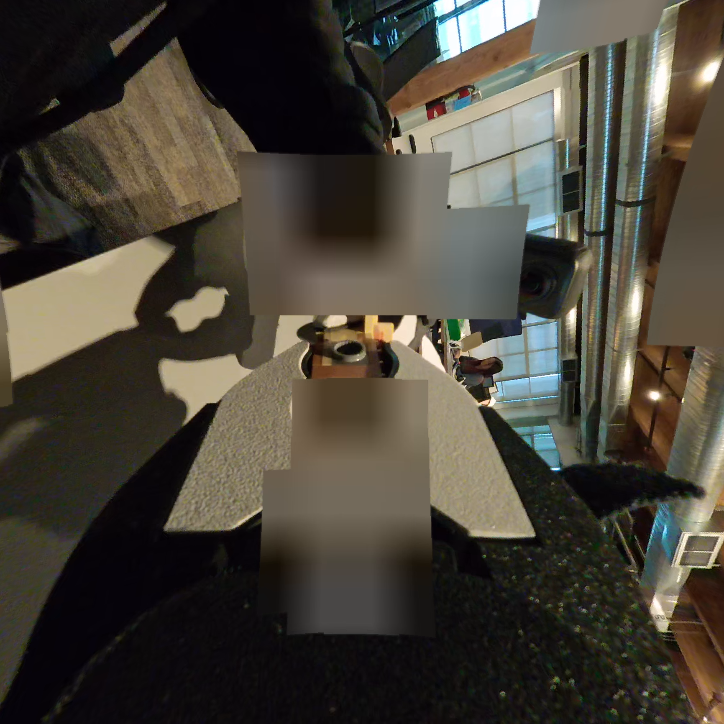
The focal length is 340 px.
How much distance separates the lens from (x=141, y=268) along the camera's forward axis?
0.612 ft

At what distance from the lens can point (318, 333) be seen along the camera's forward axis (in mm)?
137

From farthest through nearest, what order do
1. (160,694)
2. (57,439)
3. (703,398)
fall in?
(703,398)
(57,439)
(160,694)

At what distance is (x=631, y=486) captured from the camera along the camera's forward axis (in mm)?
95

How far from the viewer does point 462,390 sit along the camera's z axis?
0.10 metres

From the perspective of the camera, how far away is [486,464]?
77 mm

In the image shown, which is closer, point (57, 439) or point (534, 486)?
point (534, 486)

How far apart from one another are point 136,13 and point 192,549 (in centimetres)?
21.3

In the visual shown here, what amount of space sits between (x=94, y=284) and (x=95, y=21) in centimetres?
10.2

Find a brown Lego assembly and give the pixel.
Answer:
(341, 370)

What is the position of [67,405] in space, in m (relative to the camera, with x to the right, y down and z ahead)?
(-0.128, 0.019, 0.141)

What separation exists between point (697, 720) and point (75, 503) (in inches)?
267.74

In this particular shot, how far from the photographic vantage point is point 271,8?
214mm

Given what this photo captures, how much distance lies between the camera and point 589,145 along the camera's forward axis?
4550mm

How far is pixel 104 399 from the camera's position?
15.5cm

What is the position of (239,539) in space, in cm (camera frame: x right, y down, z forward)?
(-2.3, 3.3, 6.1)

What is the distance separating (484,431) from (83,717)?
8.4cm

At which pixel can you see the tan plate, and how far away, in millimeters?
(376, 329), 140 millimeters

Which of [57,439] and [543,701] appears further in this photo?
[57,439]
